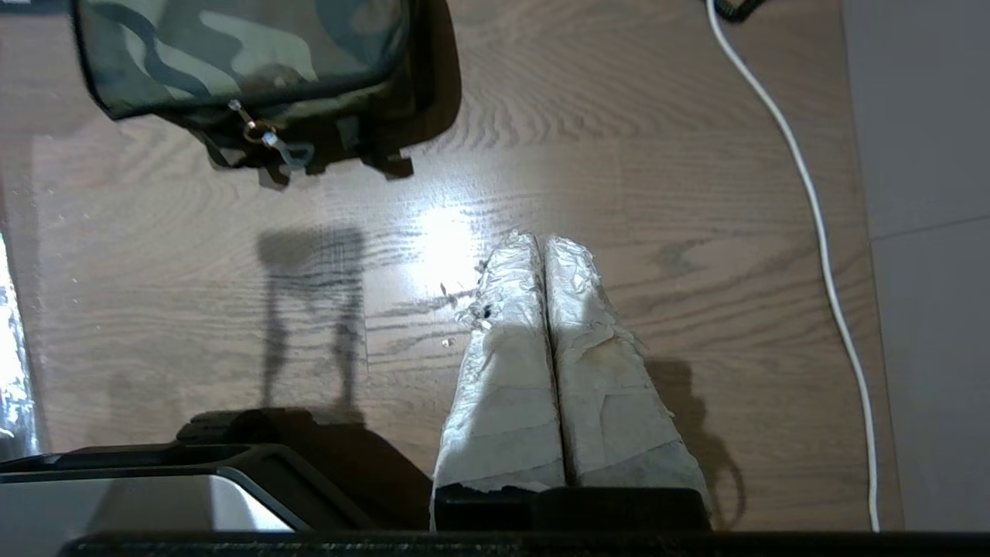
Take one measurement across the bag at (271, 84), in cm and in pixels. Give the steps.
Real size ≈ 29.9 cm
Endpoints: (87, 84), (412, 84)
Apparent size = 412 − 87 = 325 px
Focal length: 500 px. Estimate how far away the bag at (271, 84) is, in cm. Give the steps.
Depth = focal length × real size / apparent size = 500 × 29.9 / 325 = 46.0 cm
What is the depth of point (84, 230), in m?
0.633
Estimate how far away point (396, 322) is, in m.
0.598
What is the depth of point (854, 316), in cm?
56.7
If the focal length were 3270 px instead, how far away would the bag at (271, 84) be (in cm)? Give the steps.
Depth = focal length × real size / apparent size = 3270 × 29.9 / 325 = 300.8 cm
